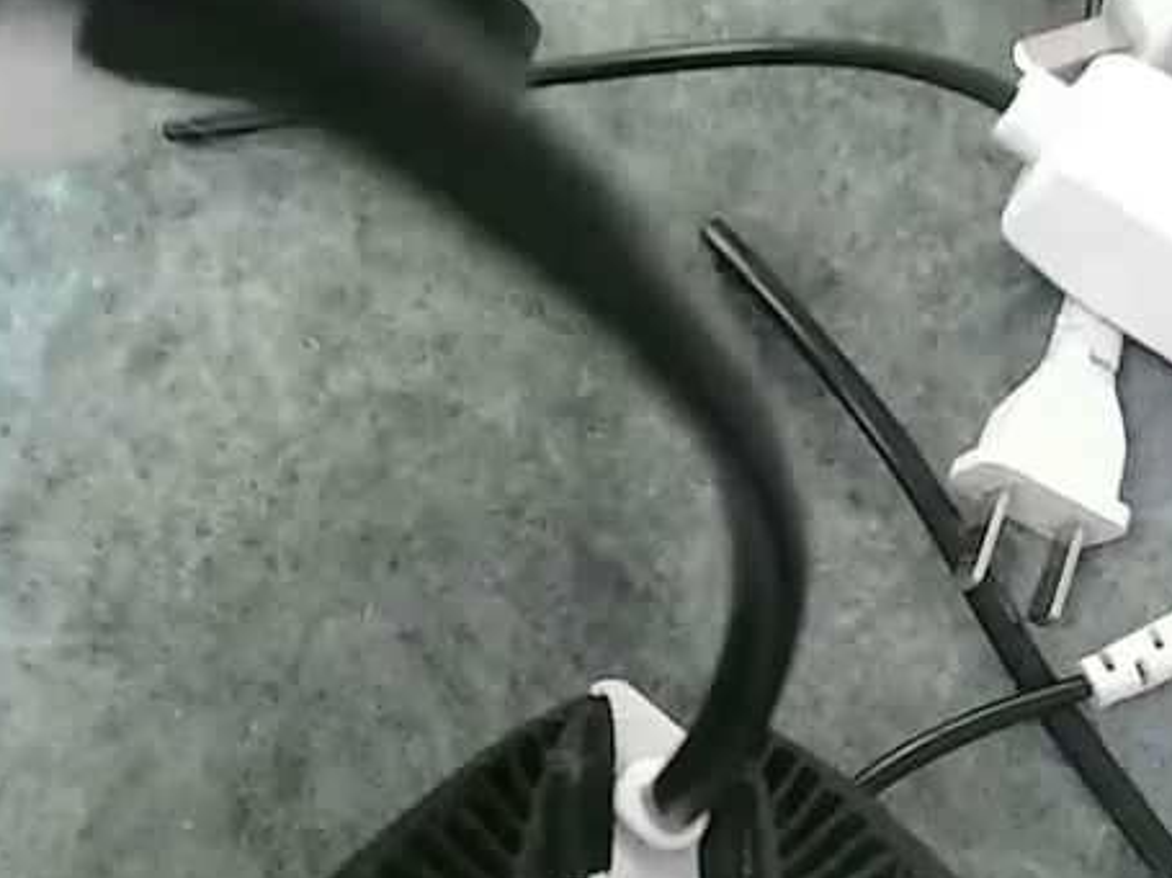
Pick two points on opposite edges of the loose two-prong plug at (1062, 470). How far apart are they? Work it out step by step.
Actual size ≈ 2.3 cm
Edge pixels: (989, 420), (1129, 517)
Size in pixels = √((1129 − 989)² + (517 − 420)²) = 170 px
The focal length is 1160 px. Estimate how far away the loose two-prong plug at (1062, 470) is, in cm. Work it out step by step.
Distance from the camera = focal length × actual size / size in pixels = 1160 × 2.3 / 170 = 15.7 cm
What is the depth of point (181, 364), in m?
0.173
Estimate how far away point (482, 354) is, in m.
0.175
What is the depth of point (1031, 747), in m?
0.167
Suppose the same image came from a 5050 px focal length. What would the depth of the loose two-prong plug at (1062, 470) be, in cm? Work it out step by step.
Distance from the camera = focal length × actual size / size in pixels = 5050 × 2.3 / 170 = 68.3 cm
